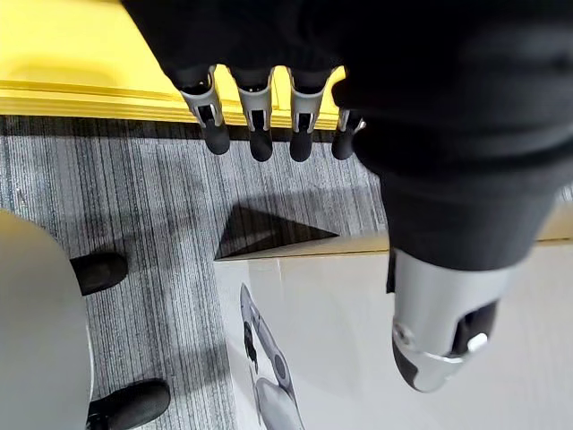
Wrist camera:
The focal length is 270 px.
measured depth of pixel (193,173) ... 56.3cm
measured depth of pixel (553,365) ... 10.3cm
measured depth of pixel (14,388) ... 11.8cm
measured depth of pixel (222,172) ... 58.8cm
measured depth of pixel (52,148) ... 46.6cm
measured depth of pixel (539,341) ... 10.6cm
